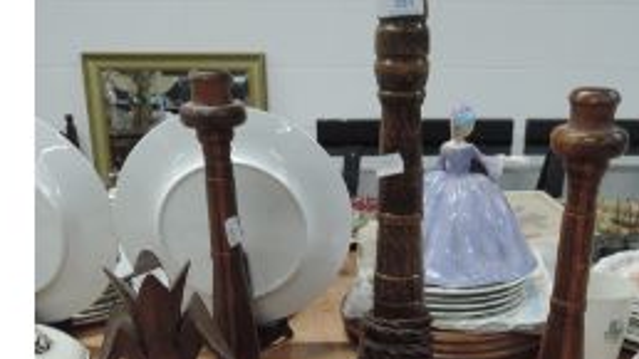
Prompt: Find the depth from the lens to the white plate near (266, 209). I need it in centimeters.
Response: 86.8 cm.

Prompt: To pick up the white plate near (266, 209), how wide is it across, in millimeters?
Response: 238 mm.

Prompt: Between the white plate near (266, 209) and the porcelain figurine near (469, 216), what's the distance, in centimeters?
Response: 28.1 cm.

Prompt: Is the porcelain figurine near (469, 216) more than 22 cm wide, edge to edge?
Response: No.

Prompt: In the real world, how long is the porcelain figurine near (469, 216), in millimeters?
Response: 212 mm.

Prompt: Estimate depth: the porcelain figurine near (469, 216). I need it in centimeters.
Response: 104.8 cm.

